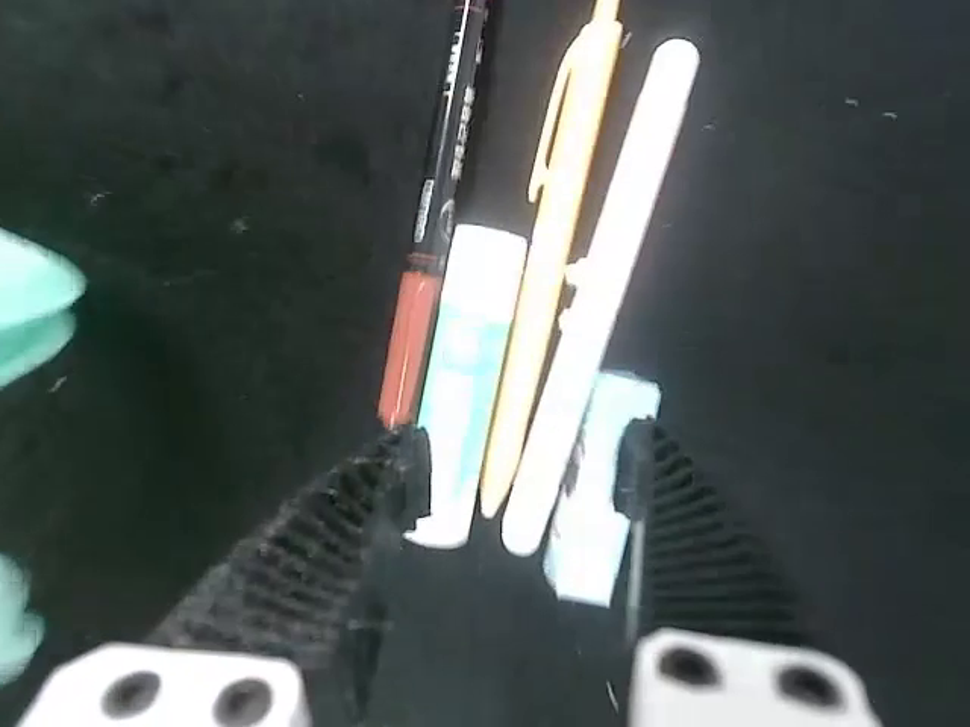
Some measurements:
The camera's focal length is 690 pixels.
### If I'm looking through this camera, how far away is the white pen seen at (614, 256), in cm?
18.9 cm.

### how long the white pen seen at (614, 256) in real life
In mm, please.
154 mm.

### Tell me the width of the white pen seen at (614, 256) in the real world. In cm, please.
1.3 cm.

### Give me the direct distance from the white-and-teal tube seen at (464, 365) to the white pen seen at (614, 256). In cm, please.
5.1 cm.

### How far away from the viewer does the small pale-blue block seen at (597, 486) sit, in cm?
19.2 cm.

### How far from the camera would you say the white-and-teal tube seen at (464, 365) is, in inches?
7.2 in.

